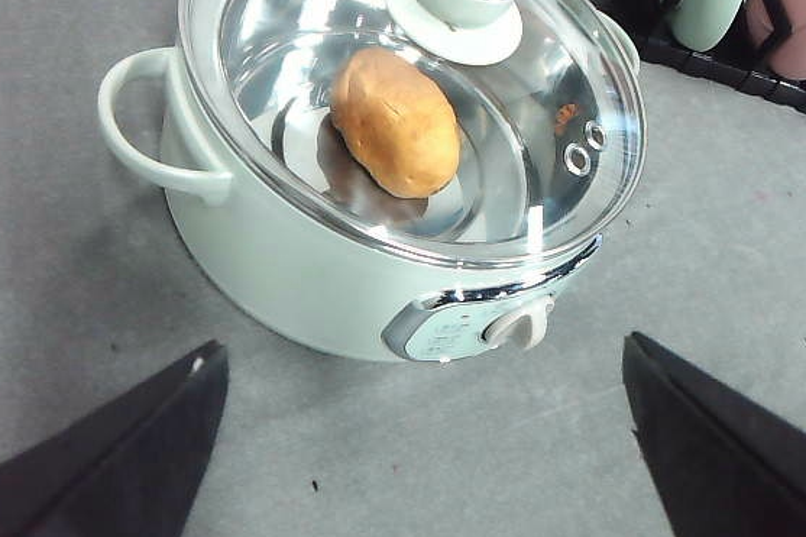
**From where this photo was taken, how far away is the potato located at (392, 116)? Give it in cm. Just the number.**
35.4

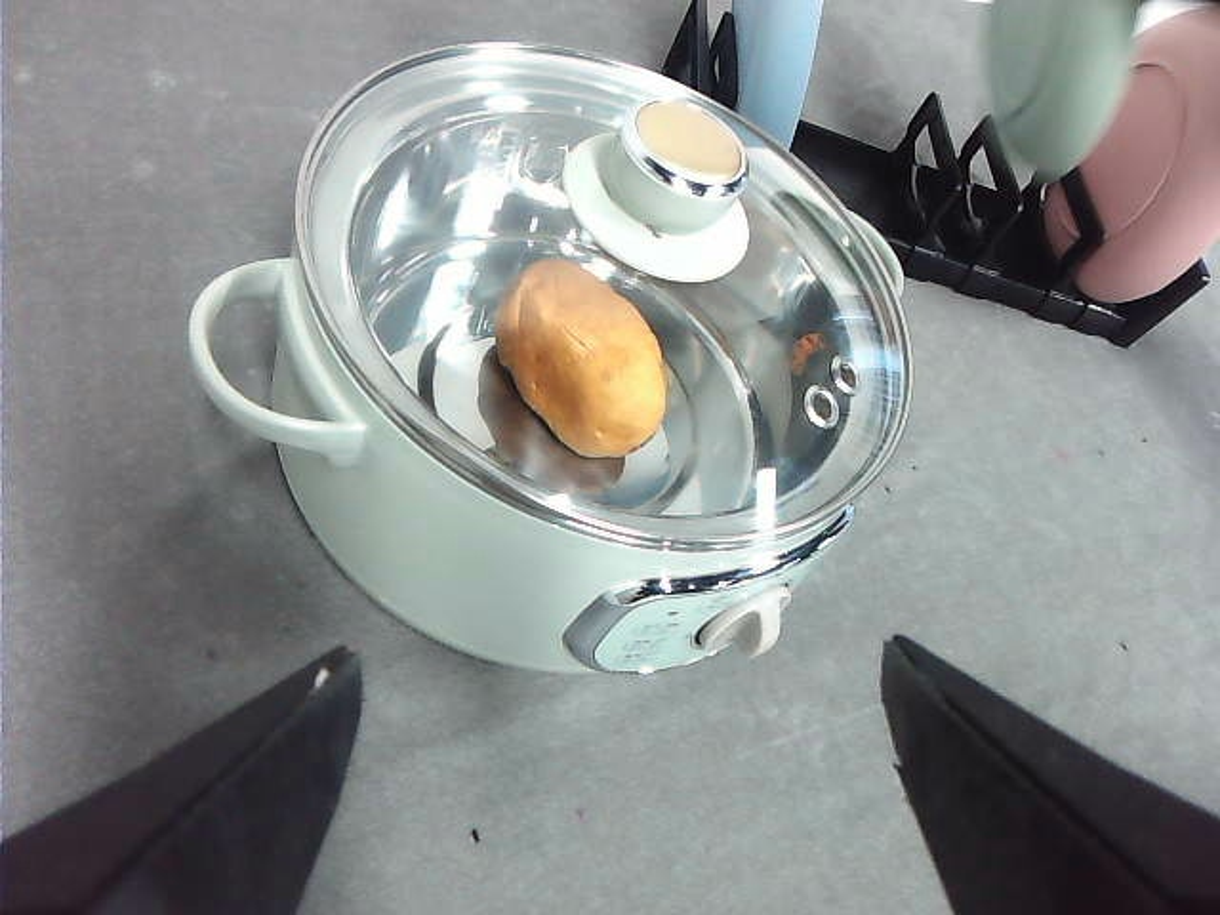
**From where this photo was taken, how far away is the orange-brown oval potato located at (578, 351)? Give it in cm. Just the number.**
35.4

